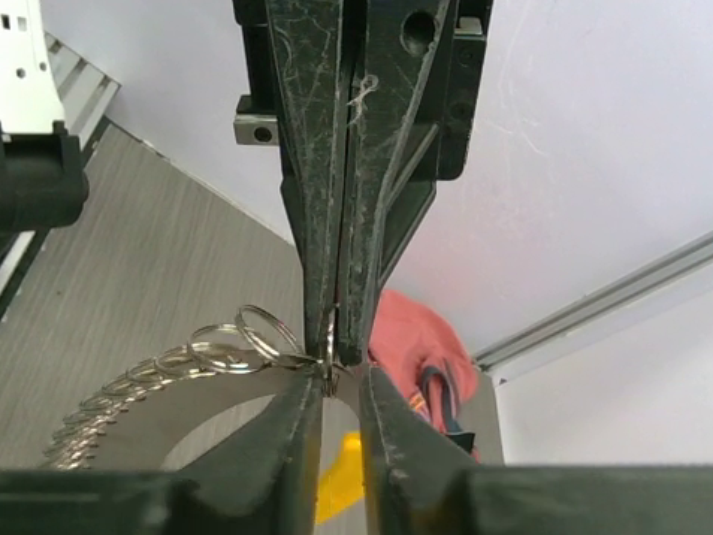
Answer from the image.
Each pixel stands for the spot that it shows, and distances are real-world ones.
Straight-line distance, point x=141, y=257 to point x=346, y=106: 501mm.
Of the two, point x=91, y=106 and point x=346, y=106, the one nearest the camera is point x=346, y=106.
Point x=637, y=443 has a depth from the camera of 771mm.
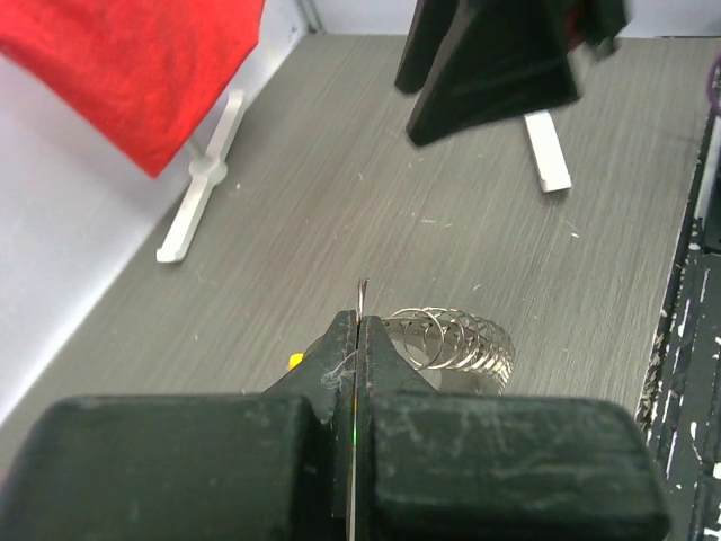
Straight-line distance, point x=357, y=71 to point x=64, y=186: 497mm.
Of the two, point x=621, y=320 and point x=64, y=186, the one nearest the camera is point x=621, y=320.
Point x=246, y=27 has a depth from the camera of 592mm.
